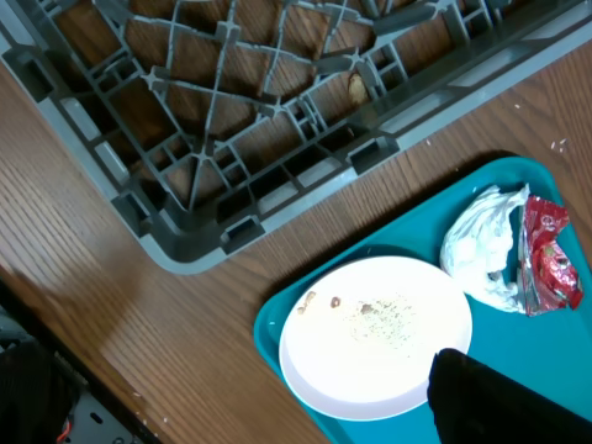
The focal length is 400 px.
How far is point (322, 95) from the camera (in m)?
0.317
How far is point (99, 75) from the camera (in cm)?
29.9
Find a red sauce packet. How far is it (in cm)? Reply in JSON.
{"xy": [550, 287], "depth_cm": 37.6}
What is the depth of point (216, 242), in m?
0.260
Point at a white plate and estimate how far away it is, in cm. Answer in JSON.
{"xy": [355, 369], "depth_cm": 40.8}
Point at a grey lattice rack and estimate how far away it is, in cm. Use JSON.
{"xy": [191, 232], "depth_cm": 29.7}
